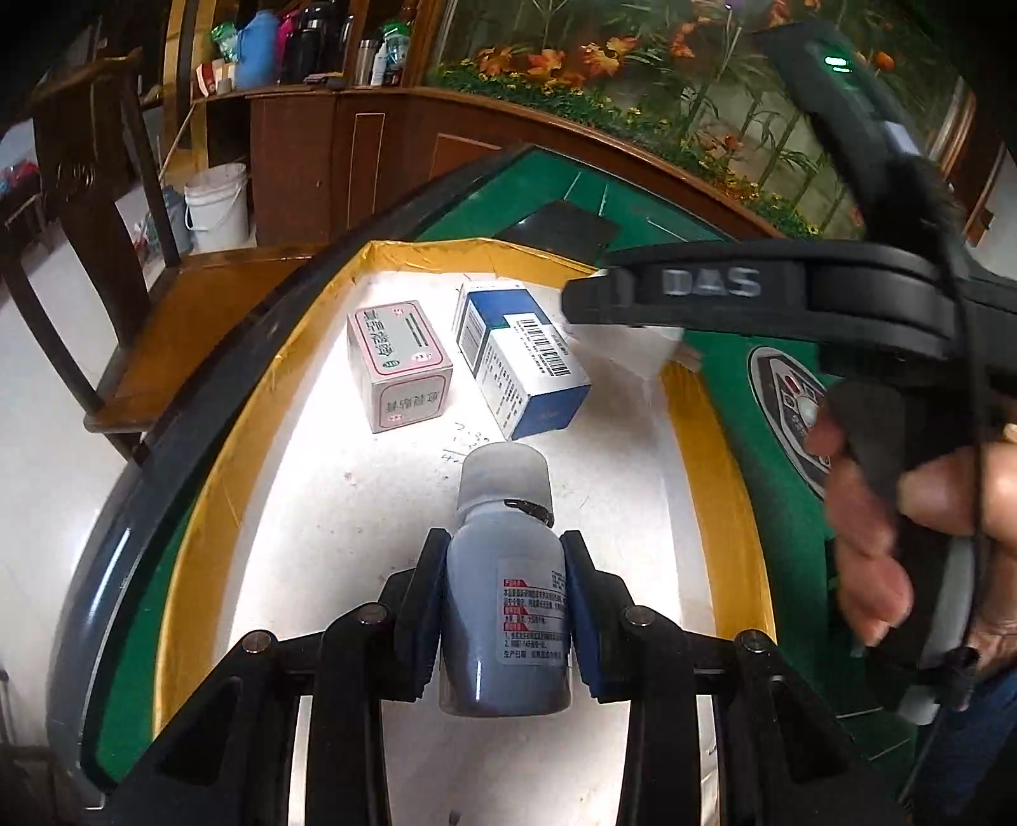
The white bottle at pixel (506, 606) — how wide is it in reality?
Approx. 3.1 cm.
